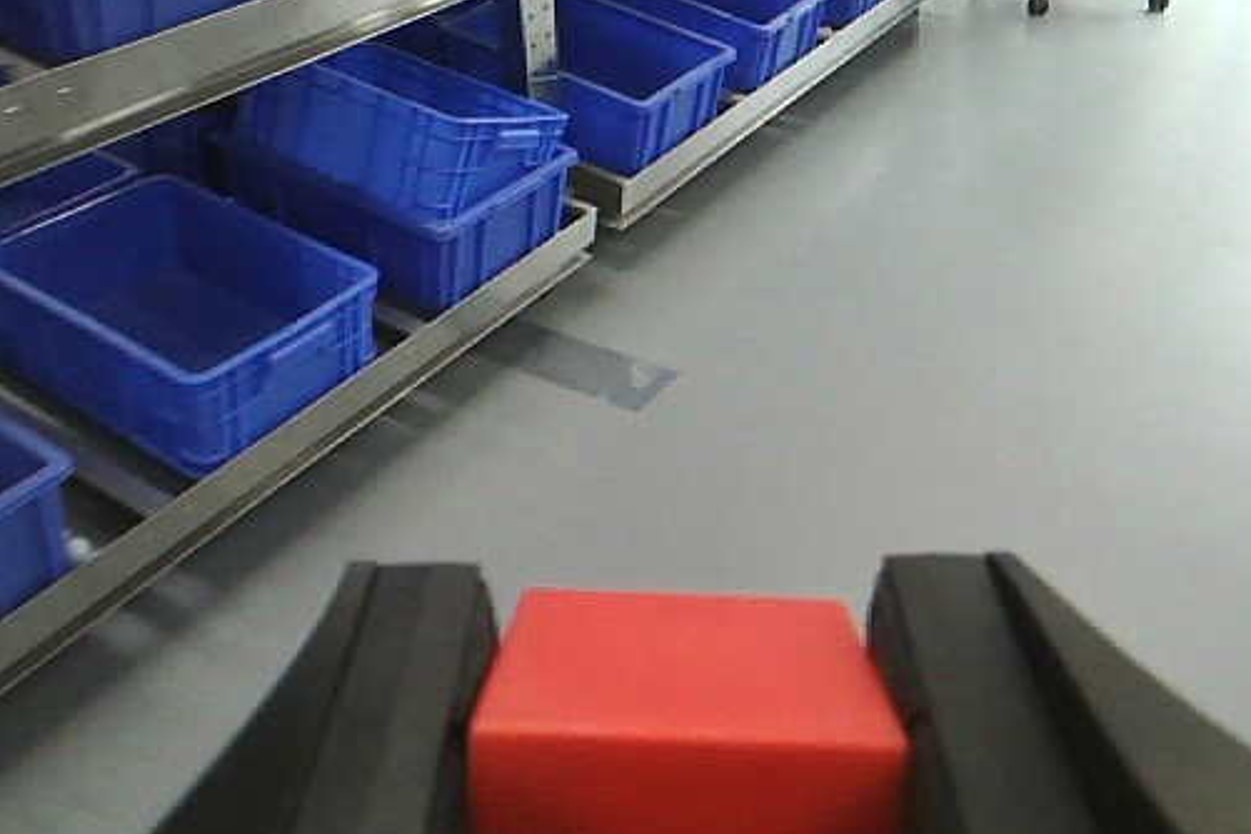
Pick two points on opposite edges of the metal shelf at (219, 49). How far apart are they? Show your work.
Physical span ≈ 8.9 cm
Endpoints: (207, 18), (235, 90)
Span in the image = √((235 − 207)² + (90 − 18)²) = 77 px
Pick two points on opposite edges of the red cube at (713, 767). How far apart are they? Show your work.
Physical span ≈ 3.3 cm
Endpoints: (470, 767), (905, 767)
Span in the image = 905 − 470 = 435 px
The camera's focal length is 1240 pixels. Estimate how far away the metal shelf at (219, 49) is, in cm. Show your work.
Distance = focal length × physical span / span in the image = 1240 × 8.9 / 77 = 143.3 cm
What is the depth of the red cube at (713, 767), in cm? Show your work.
Distance = focal length × physical span / span in the image = 1240 × 3.3 / 435 = 9.4 cm
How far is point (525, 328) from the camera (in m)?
2.243
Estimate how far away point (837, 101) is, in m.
3.140
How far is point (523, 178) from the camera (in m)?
1.901
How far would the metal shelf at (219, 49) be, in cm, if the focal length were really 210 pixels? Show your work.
Distance = focal length × physical span / span in the image = 210 × 8.9 / 77 = 24.3 cm
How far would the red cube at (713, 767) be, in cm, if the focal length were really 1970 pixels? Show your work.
Distance = focal length × physical span / span in the image = 1970 × 3.3 / 435 = 14.9 cm
